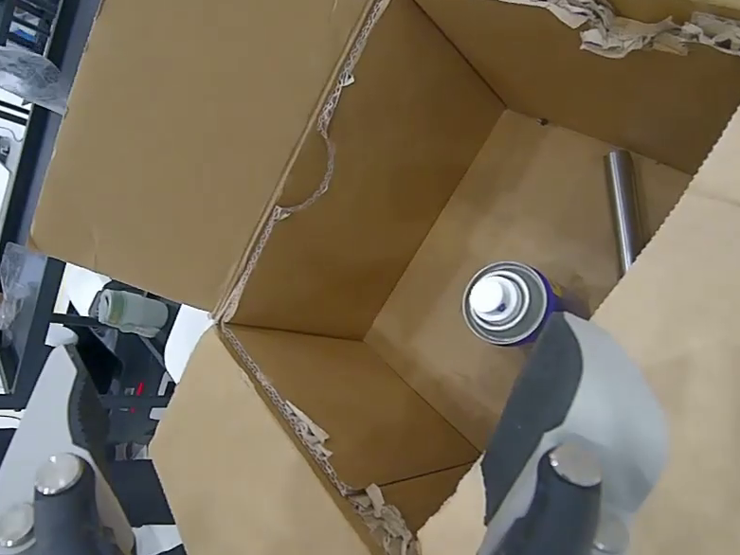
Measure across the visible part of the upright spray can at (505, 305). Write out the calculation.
Real span ≈ 4.7 cm
Endpoints: (467, 324), (552, 283)
Apparent span = √((552 − 467)² + (324 − 283)²) = 94 px
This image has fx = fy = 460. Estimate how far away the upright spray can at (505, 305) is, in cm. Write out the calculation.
Depth = focal length × real span / apparent span = 460 × 4.7 / 94 = 23.0 cm
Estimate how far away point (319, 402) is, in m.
0.280
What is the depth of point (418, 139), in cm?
31.7
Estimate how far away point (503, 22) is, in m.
0.215
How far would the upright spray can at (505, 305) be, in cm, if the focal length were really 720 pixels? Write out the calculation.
Depth = focal length × real span / apparent span = 720 × 4.7 / 94 = 36.0 cm
